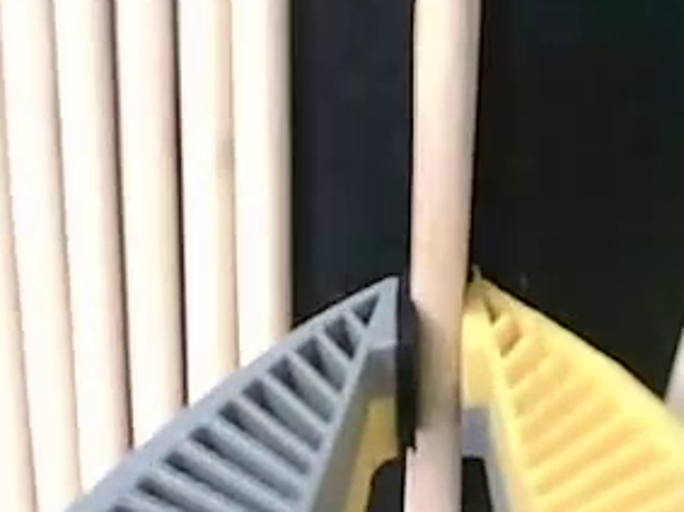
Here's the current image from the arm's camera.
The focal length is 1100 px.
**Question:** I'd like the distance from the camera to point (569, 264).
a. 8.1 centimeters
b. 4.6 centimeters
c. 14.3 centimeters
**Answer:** c

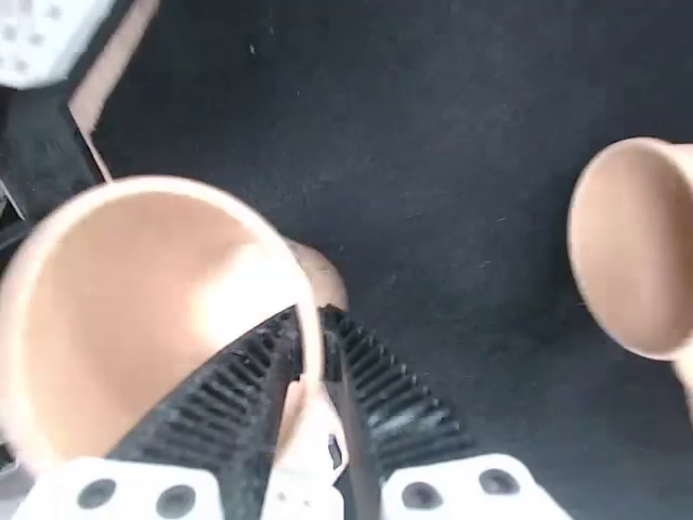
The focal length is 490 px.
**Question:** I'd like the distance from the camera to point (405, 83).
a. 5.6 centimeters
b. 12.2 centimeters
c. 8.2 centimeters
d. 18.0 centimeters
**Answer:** d

